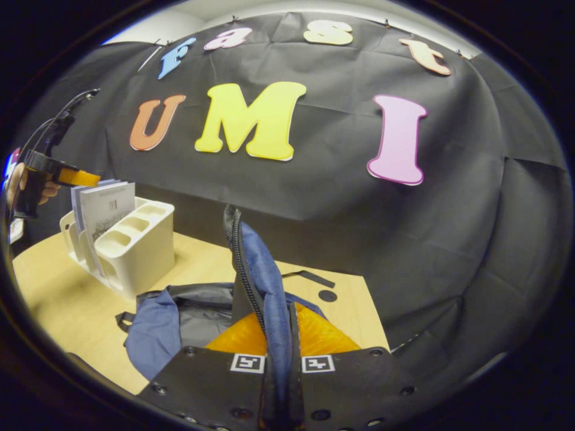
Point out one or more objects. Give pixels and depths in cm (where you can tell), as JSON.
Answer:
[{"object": "bookshelf", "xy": [141, 248], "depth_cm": 32.0}, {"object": "wooden table", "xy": [69, 299]}, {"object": "schoolbag", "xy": [165, 317], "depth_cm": 27.1}, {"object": "books", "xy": [105, 206]}]

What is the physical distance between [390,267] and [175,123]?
973 mm

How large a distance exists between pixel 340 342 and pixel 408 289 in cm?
61.9

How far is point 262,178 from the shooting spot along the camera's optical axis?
0.564m

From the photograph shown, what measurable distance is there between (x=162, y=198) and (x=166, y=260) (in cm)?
35.0

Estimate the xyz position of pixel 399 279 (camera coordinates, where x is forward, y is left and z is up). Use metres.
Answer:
(0.537, -0.373, -0.226)

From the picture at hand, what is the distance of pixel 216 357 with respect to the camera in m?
0.057

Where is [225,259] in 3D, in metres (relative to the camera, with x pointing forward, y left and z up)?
(0.586, 0.196, -0.155)

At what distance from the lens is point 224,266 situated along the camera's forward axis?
544 mm

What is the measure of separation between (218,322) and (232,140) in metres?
0.569

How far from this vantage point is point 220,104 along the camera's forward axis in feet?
1.817

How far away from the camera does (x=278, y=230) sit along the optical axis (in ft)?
1.927

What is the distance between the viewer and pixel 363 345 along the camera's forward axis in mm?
313

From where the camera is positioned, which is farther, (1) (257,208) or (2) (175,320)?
(1) (257,208)

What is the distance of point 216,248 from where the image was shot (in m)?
0.641

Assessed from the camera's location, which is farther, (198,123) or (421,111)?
(198,123)

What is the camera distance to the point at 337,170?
19.87 inches

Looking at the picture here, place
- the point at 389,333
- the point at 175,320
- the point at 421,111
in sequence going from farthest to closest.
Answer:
the point at 389,333
the point at 421,111
the point at 175,320
